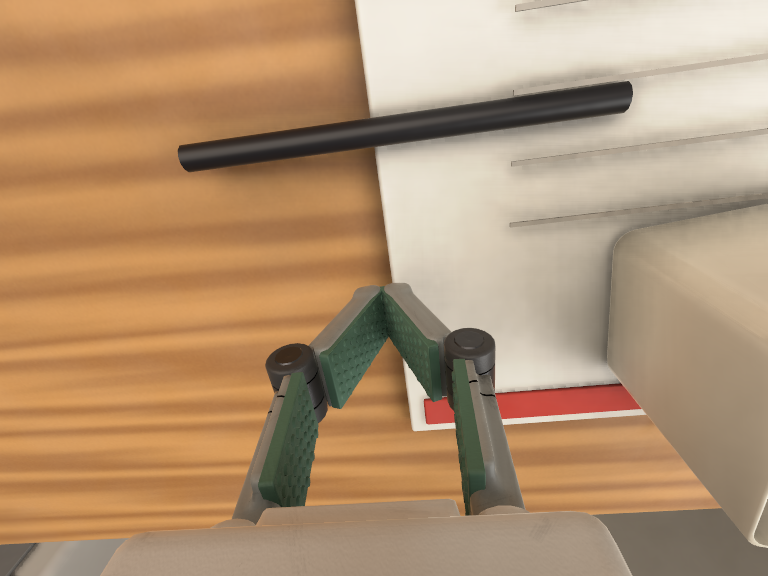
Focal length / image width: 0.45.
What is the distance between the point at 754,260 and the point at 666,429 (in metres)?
0.081

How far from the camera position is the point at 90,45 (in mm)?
162

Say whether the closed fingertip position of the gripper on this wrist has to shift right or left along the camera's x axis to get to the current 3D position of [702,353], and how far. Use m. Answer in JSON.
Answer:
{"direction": "right", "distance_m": 0.116}

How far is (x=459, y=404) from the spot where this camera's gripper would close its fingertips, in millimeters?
70

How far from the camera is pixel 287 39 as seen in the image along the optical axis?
0.522 ft

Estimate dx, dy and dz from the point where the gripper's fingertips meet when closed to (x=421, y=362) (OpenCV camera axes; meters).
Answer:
(0.012, 0.013, -0.033)

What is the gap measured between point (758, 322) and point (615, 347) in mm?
92

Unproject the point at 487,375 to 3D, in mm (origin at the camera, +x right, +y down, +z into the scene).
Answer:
(31, 27, 110)

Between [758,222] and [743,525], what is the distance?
0.120 metres

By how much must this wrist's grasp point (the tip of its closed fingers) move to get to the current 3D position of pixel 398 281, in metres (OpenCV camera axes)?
(0.007, -0.016, 0.039)

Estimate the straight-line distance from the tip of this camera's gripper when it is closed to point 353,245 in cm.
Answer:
5.9

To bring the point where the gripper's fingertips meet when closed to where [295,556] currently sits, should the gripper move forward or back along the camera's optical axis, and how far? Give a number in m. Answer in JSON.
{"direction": "back", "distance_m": 0.105}

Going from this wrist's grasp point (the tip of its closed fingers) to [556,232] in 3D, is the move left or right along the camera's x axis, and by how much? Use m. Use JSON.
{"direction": "right", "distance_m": 0.086}

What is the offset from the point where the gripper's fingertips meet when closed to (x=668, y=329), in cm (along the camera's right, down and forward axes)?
(11.6, 0.4, -0.8)

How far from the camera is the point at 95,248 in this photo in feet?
0.677

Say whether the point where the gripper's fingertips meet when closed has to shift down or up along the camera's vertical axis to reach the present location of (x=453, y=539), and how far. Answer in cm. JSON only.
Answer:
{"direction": "down", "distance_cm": 2.3}

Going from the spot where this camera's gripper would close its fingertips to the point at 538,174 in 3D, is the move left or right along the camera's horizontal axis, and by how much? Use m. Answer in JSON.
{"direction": "right", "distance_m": 0.071}

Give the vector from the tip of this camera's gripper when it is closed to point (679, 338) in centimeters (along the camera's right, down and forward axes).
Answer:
(11.6, 0.7, -1.4)

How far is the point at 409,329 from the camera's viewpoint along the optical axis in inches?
5.05

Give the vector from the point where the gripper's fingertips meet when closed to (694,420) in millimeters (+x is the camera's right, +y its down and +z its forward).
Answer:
(123, 40, -14)
